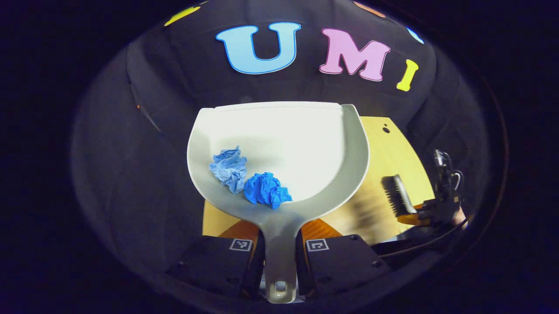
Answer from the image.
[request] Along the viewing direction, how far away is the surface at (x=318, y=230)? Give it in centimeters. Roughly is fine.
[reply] 9 centimeters
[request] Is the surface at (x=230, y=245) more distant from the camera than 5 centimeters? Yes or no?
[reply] yes
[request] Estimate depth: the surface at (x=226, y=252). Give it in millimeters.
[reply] 57 millimeters
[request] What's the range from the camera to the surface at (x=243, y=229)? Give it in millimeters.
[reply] 97 millimeters
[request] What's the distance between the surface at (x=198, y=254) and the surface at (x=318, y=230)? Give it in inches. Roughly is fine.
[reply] 3 inches
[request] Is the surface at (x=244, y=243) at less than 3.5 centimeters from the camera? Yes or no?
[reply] no
